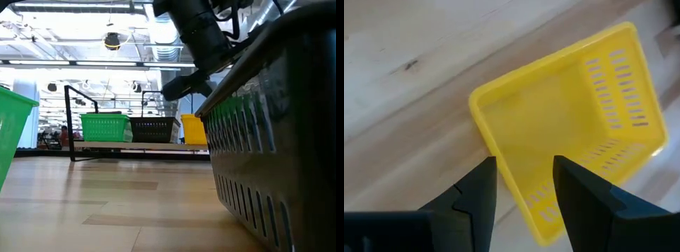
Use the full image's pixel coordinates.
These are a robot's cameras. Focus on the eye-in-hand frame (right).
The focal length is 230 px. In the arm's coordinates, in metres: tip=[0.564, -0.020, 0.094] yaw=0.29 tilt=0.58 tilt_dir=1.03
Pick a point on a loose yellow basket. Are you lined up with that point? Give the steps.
Loose yellow basket: pixel (572, 124)
Spot straight below the gripper: (470, 152)
Offset right in the image ≈ 0.105 m
Offset up in the image ≈ 0.024 m
Image right, in the arm's axes = (cos(yaw), sin(yaw)) = (cos(0.29), sin(0.29)) = (0.958, 0.286)
Image up, in the arm's axes = (-sin(yaw), cos(yaw)) = (-0.286, 0.958)
Move = offset right * image right + offset up * image up = 0.105 * (0.958, 0.286) + 0.024 * (-0.286, 0.958) = (0.094, 0.053) m
Goal = tip + move = (0.564, -0.020) + (0.094, 0.053) = (0.658, 0.033) m
Length of the move = sqrt(0.094^2 + 0.053^2) = 0.108 m
Lined up (within 0.02 m)? 0.108 >= 0.02, so no
